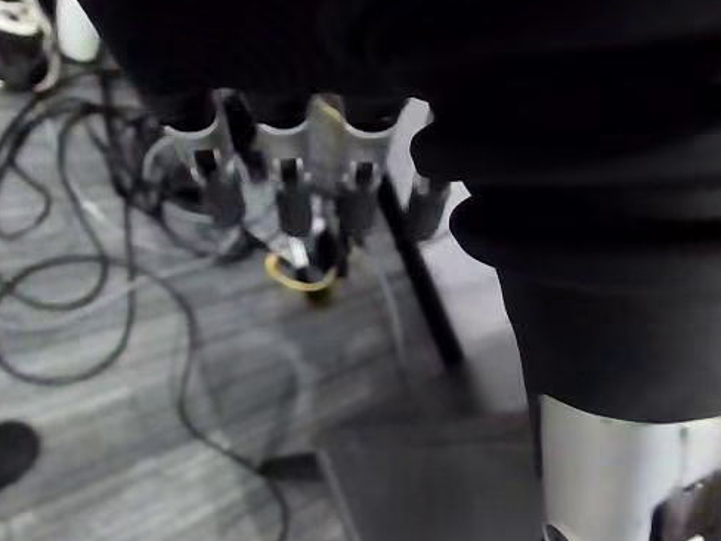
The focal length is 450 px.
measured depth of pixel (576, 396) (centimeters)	6.5
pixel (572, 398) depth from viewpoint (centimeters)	6.6
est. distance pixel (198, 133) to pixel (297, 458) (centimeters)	63.2
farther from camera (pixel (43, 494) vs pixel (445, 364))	pixel (445, 364)
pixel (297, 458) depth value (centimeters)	65.0
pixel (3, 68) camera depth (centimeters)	57.0
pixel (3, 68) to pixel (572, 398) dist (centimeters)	76.4
